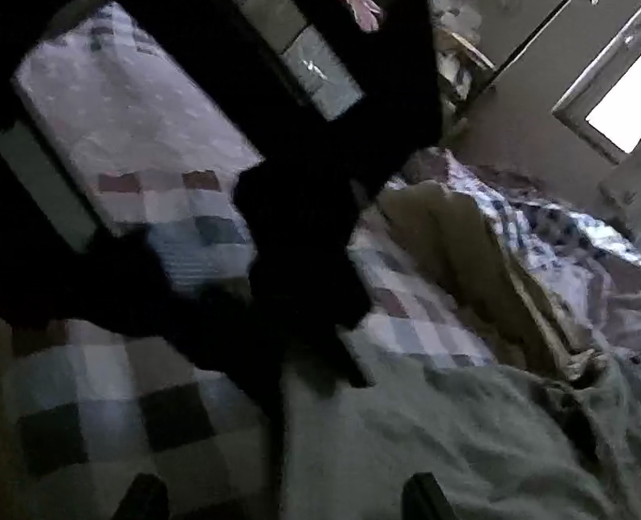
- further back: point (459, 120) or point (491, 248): Point (459, 120).
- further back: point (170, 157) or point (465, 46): Point (465, 46).
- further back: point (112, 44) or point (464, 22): Point (464, 22).
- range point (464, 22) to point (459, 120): 0.44 m.
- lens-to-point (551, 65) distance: 1.58 m.
